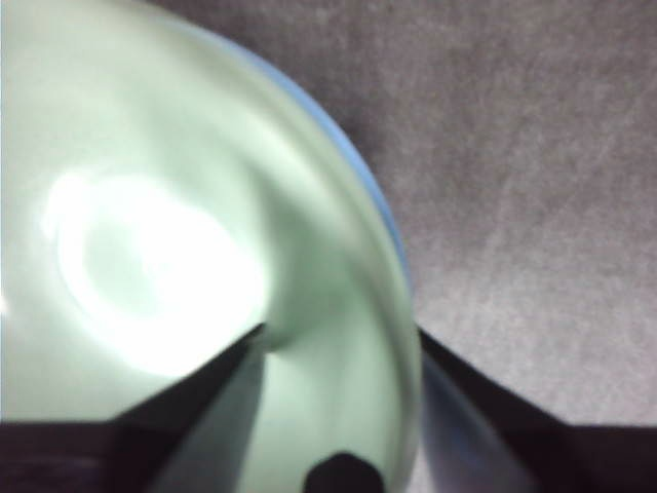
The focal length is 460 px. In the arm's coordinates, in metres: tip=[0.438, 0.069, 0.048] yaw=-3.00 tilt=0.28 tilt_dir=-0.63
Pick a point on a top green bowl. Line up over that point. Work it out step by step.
Top green bowl: at (155, 258)
Going straight down, the gripper lands at: (336, 334)
Offset right in the image ~ -0.063 m
Offset up in the image ~ 0.017 m
Image right, in the arm's axes = (cos(yaw), sin(yaw)) = (cos(-3.00), sin(-3.00)) = (-0.990, -0.141)
Image up, in the arm's axes = (-sin(yaw), cos(yaw)) = (0.141, -0.990)
Move = offset right * image right + offset up * image up = -0.063 * (-0.990, -0.141) + 0.017 * (0.141, -0.990) = (0.065, -0.008) m
Goal = tip + move = (0.438, 0.069) + (0.065, -0.008) = (0.503, 0.061) m
Distance to move = sqrt(0.065**2 + (-0.008)**2) = 0.065 m
Lined up to begin with (within 0.02 m)? 0.065 >= 0.02, so no
